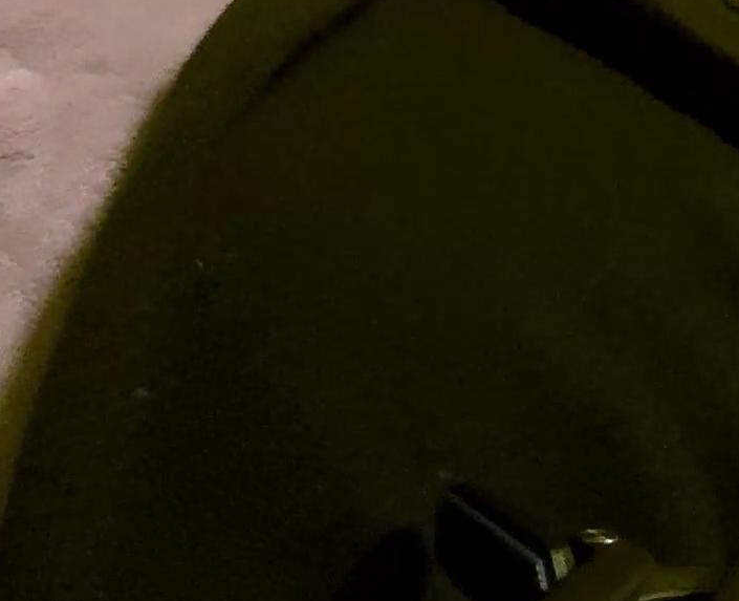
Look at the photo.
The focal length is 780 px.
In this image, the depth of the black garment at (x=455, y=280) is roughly 0.200 meters.
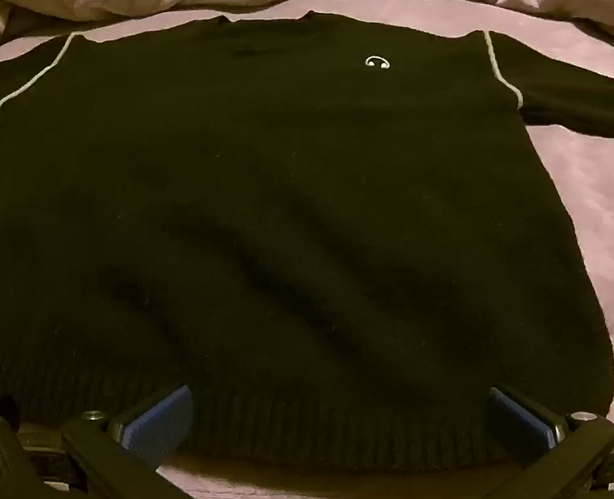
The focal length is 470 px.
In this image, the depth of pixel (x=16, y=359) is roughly 0.285 meters.
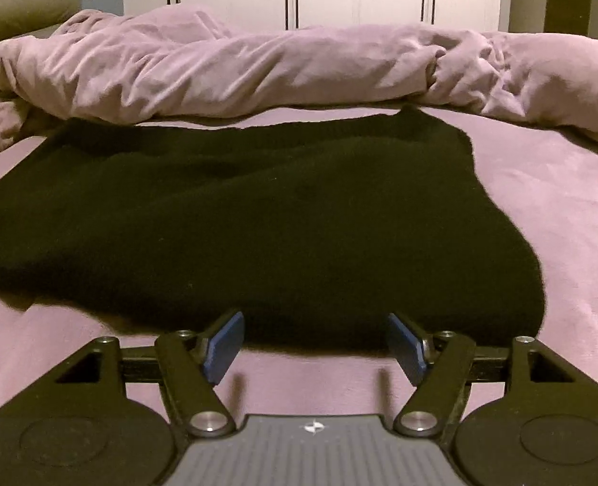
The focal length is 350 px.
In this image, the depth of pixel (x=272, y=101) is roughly 0.566 meters.
